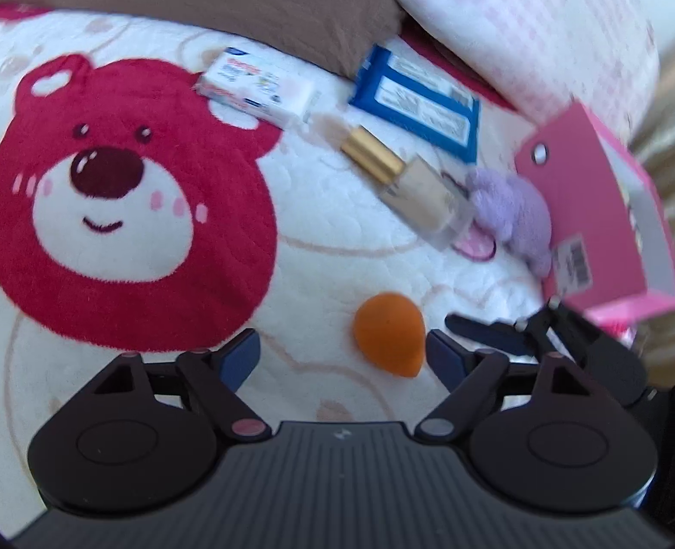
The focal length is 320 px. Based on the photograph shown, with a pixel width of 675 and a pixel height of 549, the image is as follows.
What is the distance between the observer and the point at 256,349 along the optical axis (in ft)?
0.44

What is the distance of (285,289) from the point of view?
182mm

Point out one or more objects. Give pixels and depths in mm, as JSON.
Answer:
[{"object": "orange egg-shaped makeup sponge", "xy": [390, 333], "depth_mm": 171}, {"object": "foundation bottle", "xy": [415, 186], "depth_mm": 211}, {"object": "bear-print blanket", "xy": [122, 200], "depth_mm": 153}, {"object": "pink box", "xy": [595, 235], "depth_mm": 208}]

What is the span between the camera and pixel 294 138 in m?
0.21

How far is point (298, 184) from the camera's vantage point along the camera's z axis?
0.20 meters

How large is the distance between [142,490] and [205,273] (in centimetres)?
13.8

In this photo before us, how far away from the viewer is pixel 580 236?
0.23 meters

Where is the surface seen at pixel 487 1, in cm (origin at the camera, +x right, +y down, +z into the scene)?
(14.3, -25.6, 19.5)

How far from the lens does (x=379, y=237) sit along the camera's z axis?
0.711ft

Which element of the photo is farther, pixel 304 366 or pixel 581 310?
pixel 581 310

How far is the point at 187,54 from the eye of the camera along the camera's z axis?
19.1 centimetres

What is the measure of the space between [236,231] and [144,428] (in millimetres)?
140

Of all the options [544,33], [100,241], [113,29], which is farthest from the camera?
[544,33]

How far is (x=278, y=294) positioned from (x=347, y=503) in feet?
0.47

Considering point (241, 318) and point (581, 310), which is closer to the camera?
point (241, 318)

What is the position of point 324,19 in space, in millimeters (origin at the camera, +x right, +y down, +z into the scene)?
(-12, -212, 206)

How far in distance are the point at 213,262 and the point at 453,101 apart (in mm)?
247

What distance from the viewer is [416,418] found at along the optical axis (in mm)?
185
